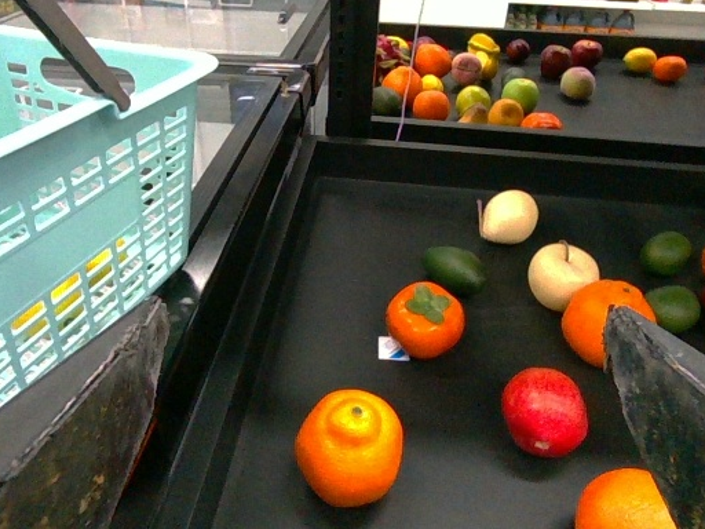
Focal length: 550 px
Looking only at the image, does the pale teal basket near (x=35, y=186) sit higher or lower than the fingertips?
Higher.

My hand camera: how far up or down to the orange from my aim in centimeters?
32.9 cm down.

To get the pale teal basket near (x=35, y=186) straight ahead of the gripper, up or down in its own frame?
Down.

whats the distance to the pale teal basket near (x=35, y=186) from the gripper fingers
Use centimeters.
25.8 cm.

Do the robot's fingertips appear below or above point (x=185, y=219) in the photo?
Below.

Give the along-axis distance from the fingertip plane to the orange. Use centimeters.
21.4 cm.

